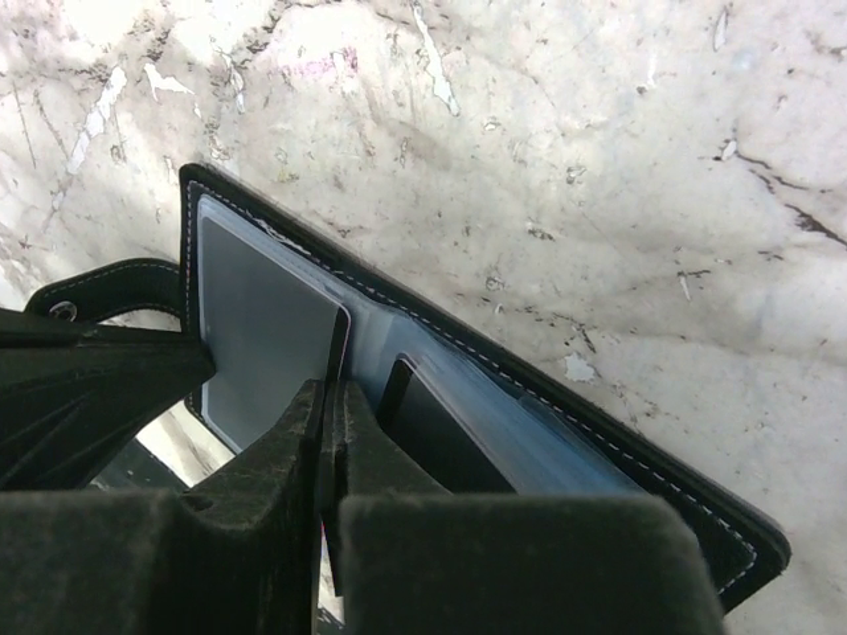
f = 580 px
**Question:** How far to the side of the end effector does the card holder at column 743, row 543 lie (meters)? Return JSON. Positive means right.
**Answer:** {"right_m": 0.073}

